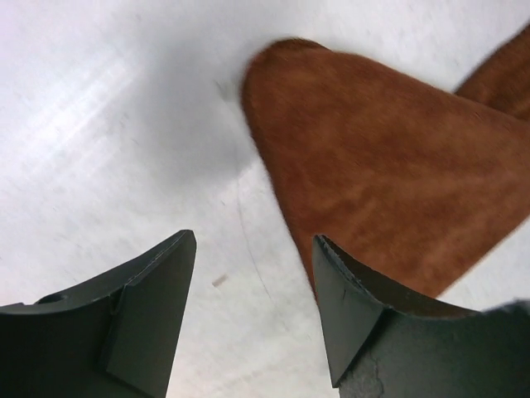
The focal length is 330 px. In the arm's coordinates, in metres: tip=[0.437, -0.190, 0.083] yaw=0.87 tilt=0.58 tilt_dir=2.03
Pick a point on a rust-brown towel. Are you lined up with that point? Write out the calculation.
Rust-brown towel: pixel (385, 163)
Spot straight below the gripper: (231, 194)
Error right in the picture ≈ 0.109 m
Error up in the picture ≈ 0.013 m
Picture right, in the arm's axes = (cos(yaw), sin(yaw)) = (cos(0.87), sin(0.87)) = (0.645, 0.764)
Picture up, in the arm's axes = (-sin(yaw), cos(yaw)) = (-0.764, 0.645)
Move = error right × picture right + error up × picture up = 0.109 × (0.645, 0.764) + 0.013 × (-0.764, 0.645) = (0.060, 0.092) m
Target = tip + move = (0.437, -0.190) + (0.060, 0.092) = (0.497, -0.098) m
Distance to move = √(0.060² + 0.092²) = 0.110 m
Lined up (within 0.02 m)? 0.110 ≥ 0.02, so no
